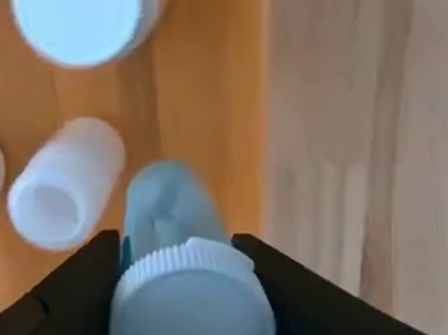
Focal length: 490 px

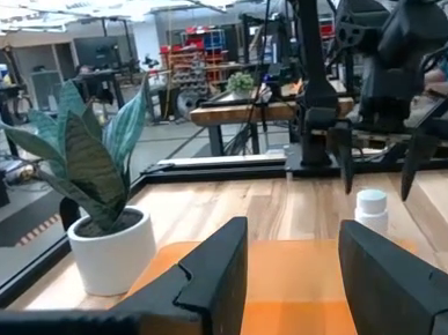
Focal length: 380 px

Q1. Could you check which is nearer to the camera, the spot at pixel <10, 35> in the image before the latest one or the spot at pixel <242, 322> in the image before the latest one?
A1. spot at pixel <242, 322> in the image before the latest one

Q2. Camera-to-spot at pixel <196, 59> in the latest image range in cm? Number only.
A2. 483.9

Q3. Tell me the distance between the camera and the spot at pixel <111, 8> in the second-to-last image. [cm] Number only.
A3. 13.5

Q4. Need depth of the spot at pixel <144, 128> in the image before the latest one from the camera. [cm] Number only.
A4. 22.2

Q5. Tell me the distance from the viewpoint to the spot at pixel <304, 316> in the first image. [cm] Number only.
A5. 7.1

